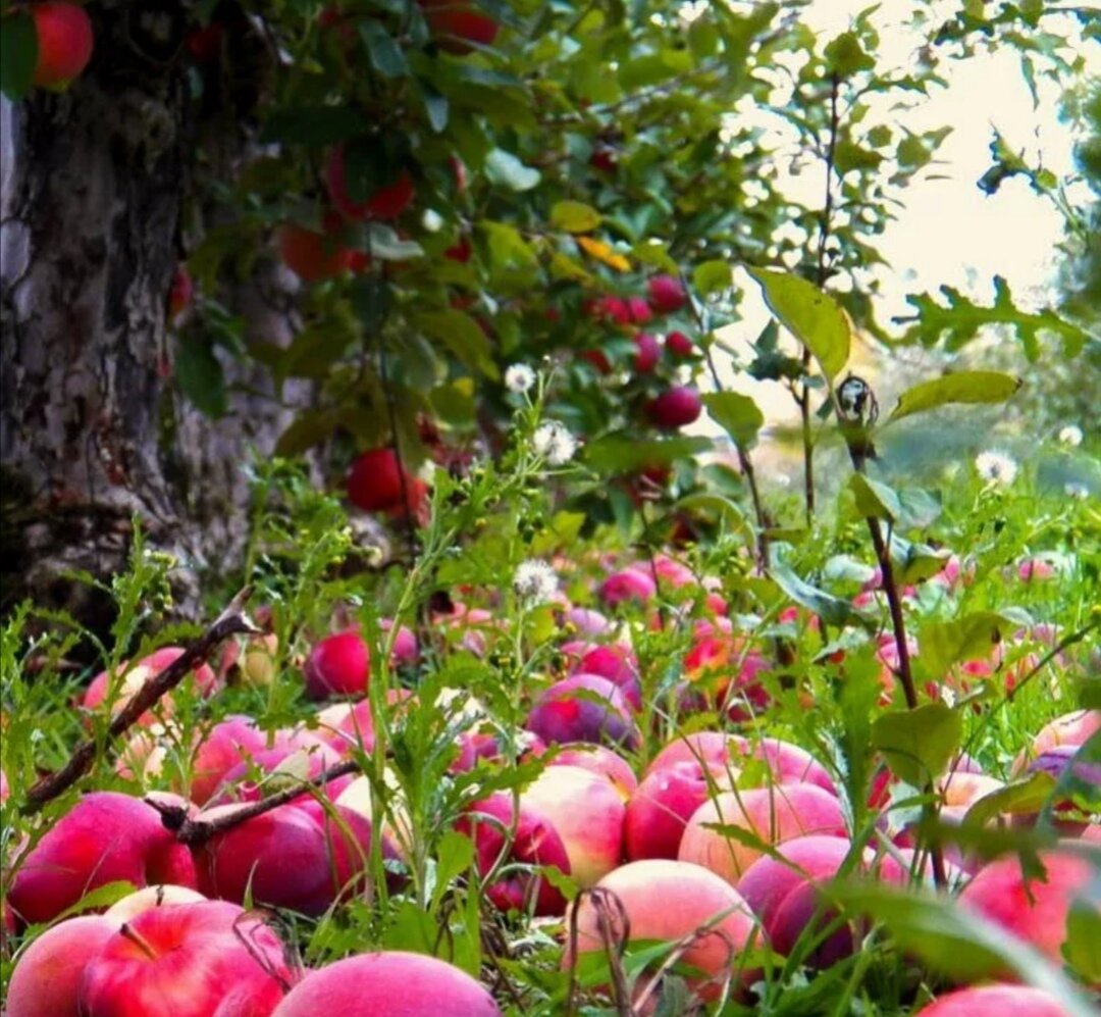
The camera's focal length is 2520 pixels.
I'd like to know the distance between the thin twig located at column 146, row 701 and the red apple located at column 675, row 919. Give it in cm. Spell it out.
thirty-three centimetres

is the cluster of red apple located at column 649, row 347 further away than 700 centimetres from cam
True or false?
false

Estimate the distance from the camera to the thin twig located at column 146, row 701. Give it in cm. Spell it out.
one hundred twenty-four centimetres

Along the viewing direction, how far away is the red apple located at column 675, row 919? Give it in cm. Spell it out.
one hundred four centimetres

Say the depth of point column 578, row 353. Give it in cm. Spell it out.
two hundred ninety-six centimetres

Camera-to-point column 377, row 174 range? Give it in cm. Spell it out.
two hundred eighteen centimetres

